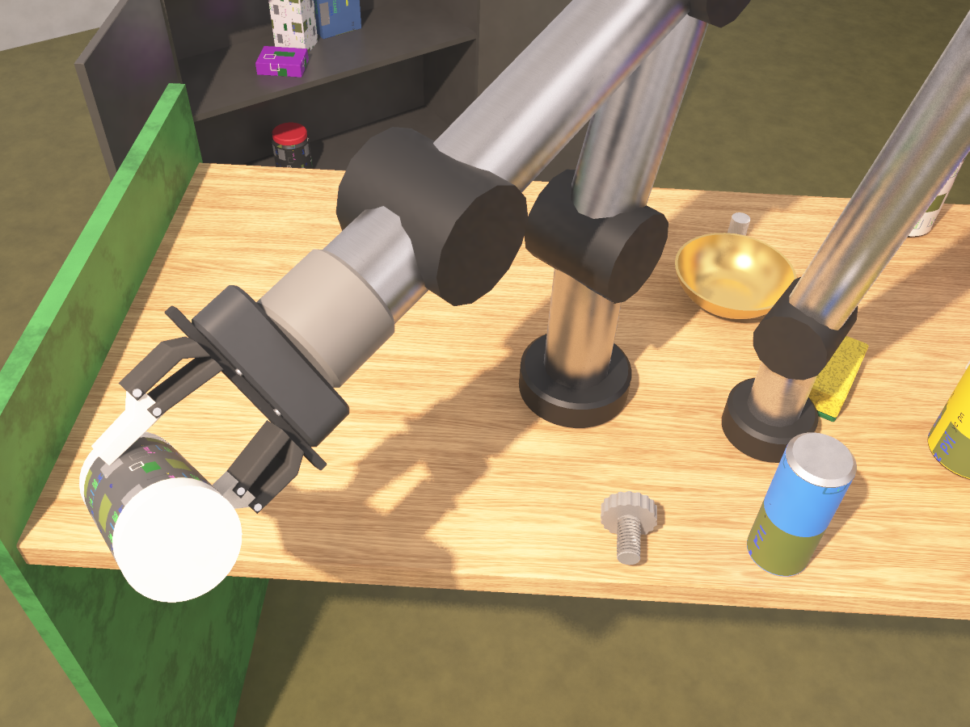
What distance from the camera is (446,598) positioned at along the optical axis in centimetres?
166.5

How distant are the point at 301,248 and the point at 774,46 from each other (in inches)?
106.75

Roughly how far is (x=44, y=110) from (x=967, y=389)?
9.135ft

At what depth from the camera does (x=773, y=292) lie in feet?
3.293

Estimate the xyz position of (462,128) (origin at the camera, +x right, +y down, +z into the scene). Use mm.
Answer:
(-14, -147, 567)

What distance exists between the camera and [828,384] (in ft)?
2.884

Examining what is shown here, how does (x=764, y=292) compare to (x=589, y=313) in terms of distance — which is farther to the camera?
(x=764, y=292)

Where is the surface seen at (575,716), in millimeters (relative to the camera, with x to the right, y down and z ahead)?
(151, 593, 1519)

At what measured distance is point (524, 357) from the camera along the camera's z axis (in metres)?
0.893

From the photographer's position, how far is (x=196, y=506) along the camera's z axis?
43.9 cm

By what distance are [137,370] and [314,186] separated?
677 mm

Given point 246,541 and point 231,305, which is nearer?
point 231,305

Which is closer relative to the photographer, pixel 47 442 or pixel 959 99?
pixel 959 99

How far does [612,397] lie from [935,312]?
42.1 cm

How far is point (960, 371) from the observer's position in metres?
0.946

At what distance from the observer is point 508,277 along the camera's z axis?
102.9 cm

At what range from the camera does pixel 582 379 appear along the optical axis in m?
0.855
